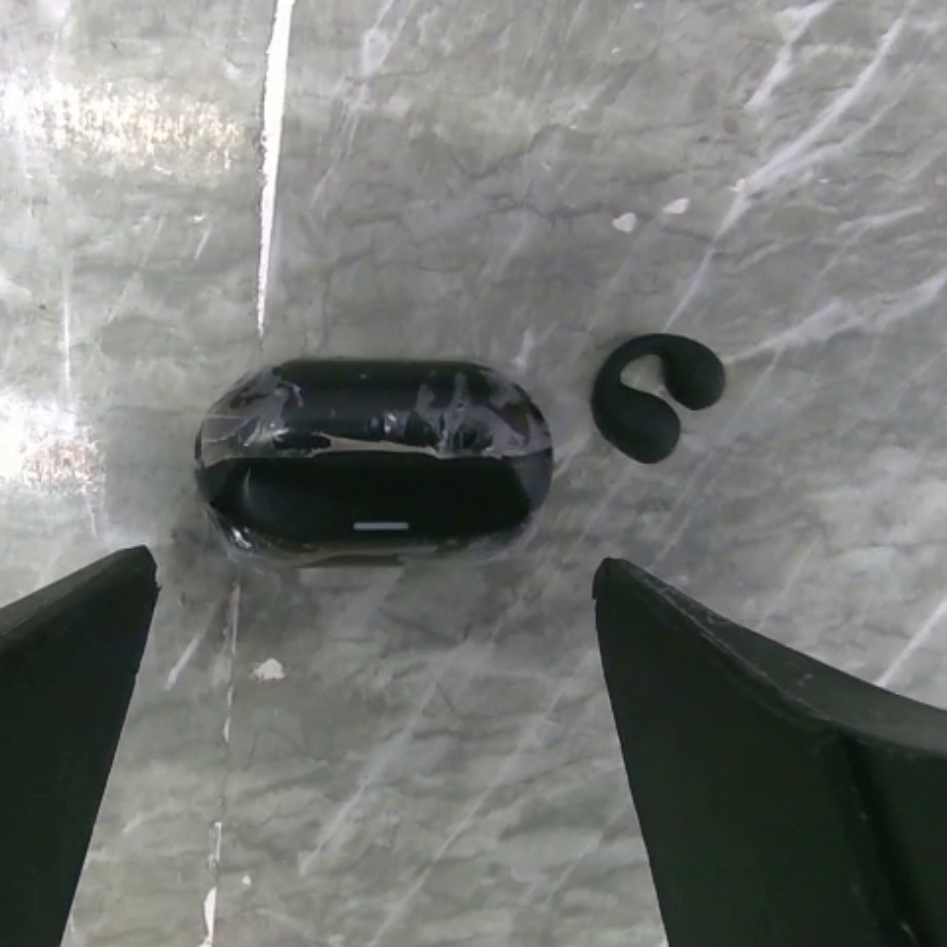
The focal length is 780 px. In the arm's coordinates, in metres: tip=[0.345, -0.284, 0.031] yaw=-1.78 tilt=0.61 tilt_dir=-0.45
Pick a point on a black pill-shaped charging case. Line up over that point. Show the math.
Black pill-shaped charging case: at (373, 464)
Where the gripper would land: (373, 570)
Error right in the picture ≈ -0.001 m
Error up in the picture ≈ 0.023 m
Picture right, in the arm's axes = (cos(yaw), sin(yaw)) = (cos(-1.78), sin(-1.78)) = (-0.208, -0.978)
Picture up, in the arm's axes = (-sin(yaw), cos(yaw)) = (0.978, -0.208)
Move = error right * picture right + error up * picture up = -0.001 * (-0.208, -0.978) + 0.023 * (0.978, -0.208) = (0.023, -0.004) m
Target = tip + move = (0.345, -0.284) + (0.023, -0.004) = (0.368, -0.288) m
Length of the move = sqrt(0.023^2 + (-0.004)^2) = 0.023 m
Lined up before moving (within 0.02 m)? 0.023 >= 0.02, so no
